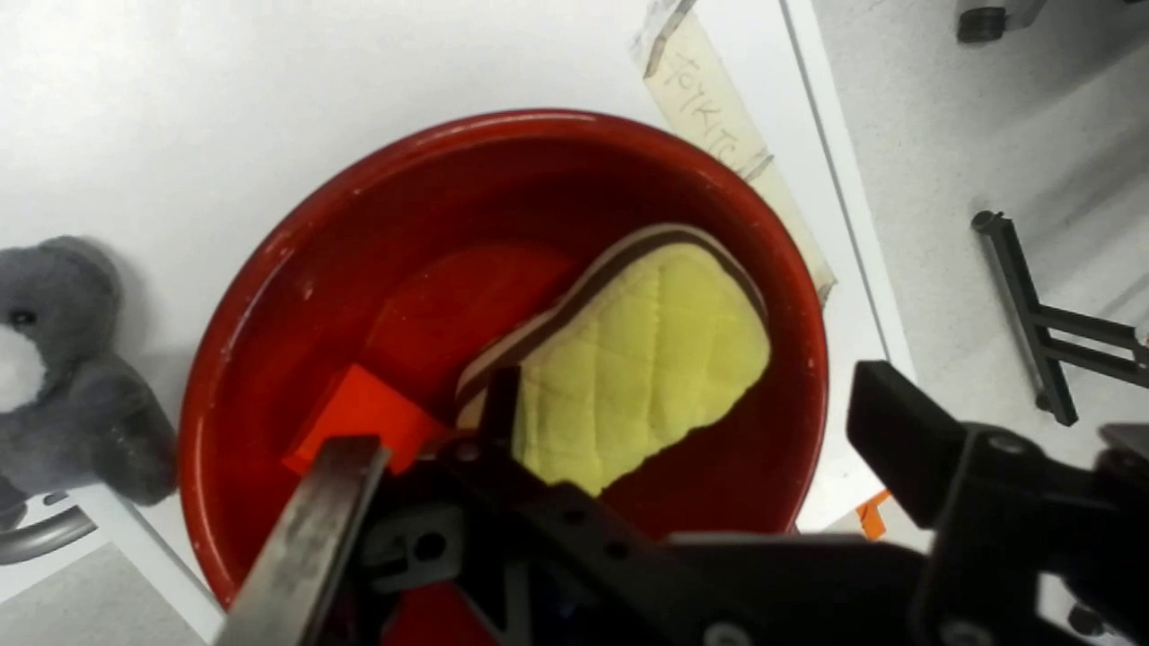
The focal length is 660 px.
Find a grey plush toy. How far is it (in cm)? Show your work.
Location: (73, 378)
Endpoints: (87, 244), (87, 485)
Size in the image = 485 - 244 = 241 px
Actual size ~ 5.8 cm
Distance from the camera = focal length * actual size / size in the image = 660 * 5.8 / 241 = 15.9 cm
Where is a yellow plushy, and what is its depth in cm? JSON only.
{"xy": [647, 331], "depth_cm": 15.5}
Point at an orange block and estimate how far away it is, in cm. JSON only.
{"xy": [358, 416], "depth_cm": 17.1}
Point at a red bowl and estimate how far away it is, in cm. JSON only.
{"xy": [504, 130], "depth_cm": 13.9}
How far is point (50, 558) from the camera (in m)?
0.55
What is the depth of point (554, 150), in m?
0.15
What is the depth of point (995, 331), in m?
1.41
